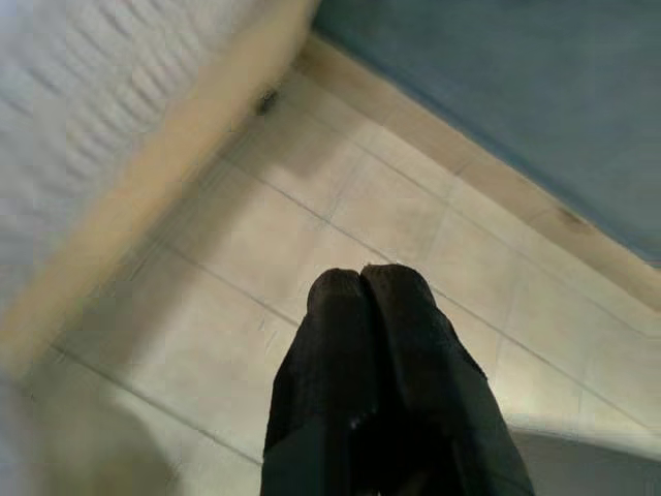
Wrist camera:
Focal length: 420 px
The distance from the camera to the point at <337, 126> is 789 millimetres.
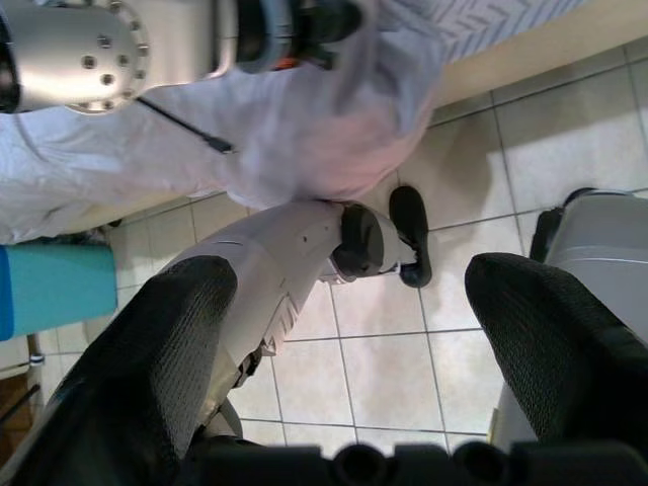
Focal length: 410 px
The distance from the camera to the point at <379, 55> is 334 millimetres.
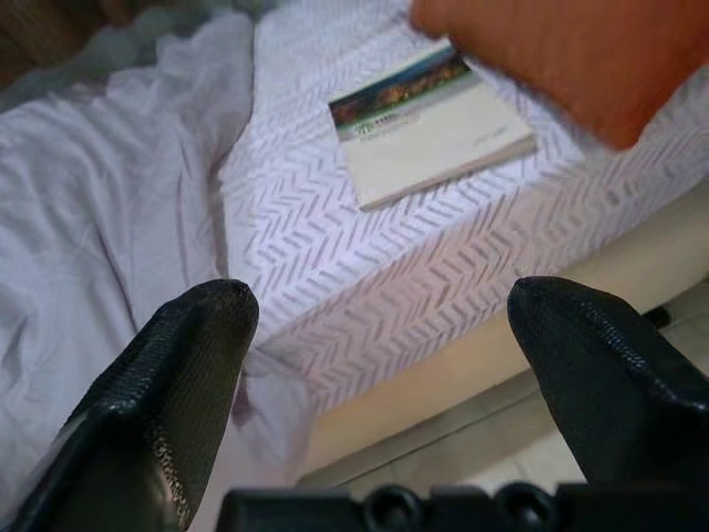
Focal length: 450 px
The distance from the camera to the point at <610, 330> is 71 millimetres.
